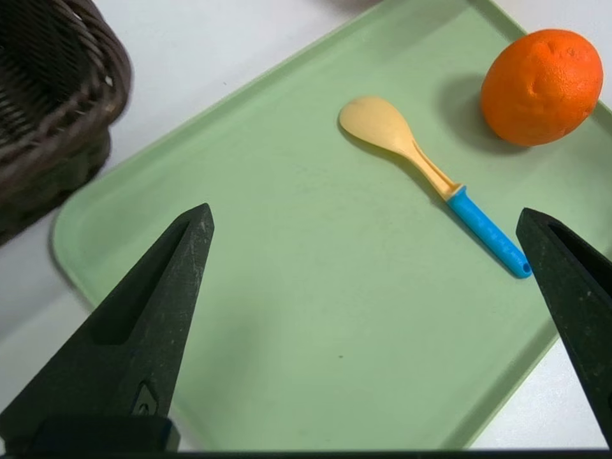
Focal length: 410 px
Input: What's the depth of the green tray seen at [136, 192] in this frame?
A. 11 inches B. 6 inches
Output: A.
Input: What's the depth of the blue handle seen at [488, 231] in this frame?
A. 11 inches B. 44 inches C. 22 inches
Output: A.
Input: What's the depth of the round orange fruit seen at [540, 85] in this frame?
A. 20 inches B. 5 inches C. 41 inches D. 10 inches
Output: D.
Input: What's the depth of the spot at pixel [463, 284] in this frame?
A. 20 inches B. 6 inches C. 11 inches
Output: C.
